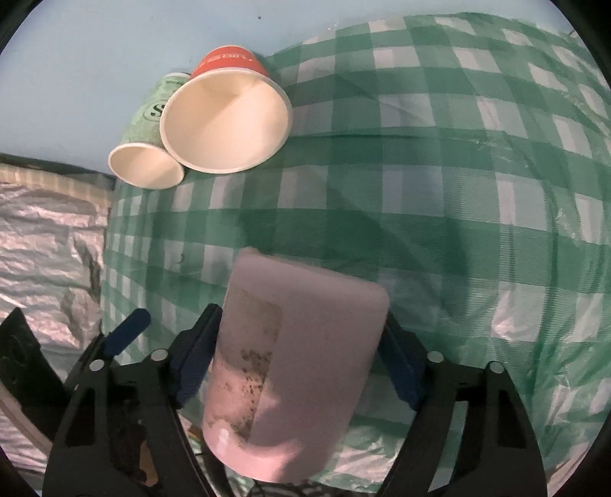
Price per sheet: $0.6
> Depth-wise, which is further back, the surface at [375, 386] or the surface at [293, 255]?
surface at [293, 255]
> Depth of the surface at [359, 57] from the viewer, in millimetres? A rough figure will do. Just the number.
142
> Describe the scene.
A dark gripper is around a pinkish object with a dirty-looking panel, above a green and white checked cloth. Two paper cups, one green and one orange-red, lie on their sides near the top left. Crinkled silvery material shows at the left edge.
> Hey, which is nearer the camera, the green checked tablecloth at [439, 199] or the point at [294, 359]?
point at [294, 359]
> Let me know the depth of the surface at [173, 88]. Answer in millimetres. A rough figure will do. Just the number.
192
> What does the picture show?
It shows a gripper around a pinkish object over a checked cloth, with two paper cups lying nearby.
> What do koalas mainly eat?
Eucalyptus leaves
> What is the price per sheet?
It is $0.6 per sheet.
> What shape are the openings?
They are round.
